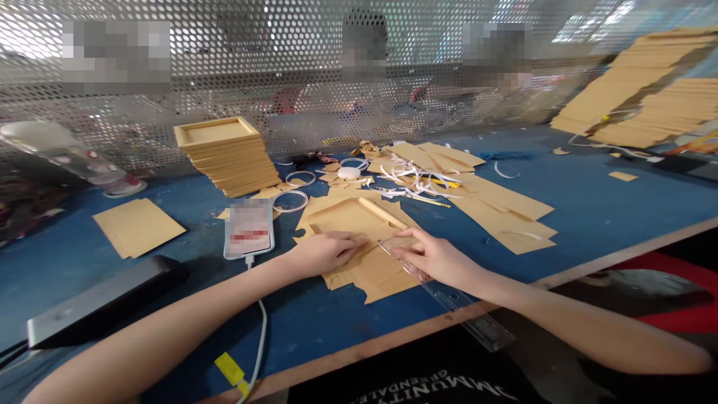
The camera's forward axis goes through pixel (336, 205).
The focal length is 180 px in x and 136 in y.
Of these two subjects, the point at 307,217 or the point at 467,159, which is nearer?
the point at 307,217

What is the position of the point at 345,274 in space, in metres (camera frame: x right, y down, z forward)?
(0.014, 0.147, 0.281)

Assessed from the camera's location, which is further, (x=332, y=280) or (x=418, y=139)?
(x=418, y=139)

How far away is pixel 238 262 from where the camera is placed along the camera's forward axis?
1.001 feet

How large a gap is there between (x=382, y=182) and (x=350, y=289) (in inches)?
13.26

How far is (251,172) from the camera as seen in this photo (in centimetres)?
40.0

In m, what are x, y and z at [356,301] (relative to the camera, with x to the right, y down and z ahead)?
(0.028, 0.182, 0.252)

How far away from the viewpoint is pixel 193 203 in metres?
0.438

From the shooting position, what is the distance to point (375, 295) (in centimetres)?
25.5

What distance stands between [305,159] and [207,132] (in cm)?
26.4

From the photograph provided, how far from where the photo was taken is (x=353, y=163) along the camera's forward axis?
548 mm

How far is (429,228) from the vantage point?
35.2 centimetres

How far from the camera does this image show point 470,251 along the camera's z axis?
0.314 metres

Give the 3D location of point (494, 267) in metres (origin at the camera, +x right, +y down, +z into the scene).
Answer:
(0.258, 0.135, 0.289)

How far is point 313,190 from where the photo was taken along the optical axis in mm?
451

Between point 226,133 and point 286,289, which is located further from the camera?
point 226,133

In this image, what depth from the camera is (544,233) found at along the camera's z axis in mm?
347

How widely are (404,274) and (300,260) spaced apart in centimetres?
16.6

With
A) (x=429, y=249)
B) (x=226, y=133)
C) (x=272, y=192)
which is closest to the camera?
(x=429, y=249)

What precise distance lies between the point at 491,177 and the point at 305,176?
52.0cm

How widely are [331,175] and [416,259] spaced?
0.345 metres

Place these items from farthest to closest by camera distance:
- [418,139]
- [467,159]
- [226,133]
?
[418,139]
[467,159]
[226,133]

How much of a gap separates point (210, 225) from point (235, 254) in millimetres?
126
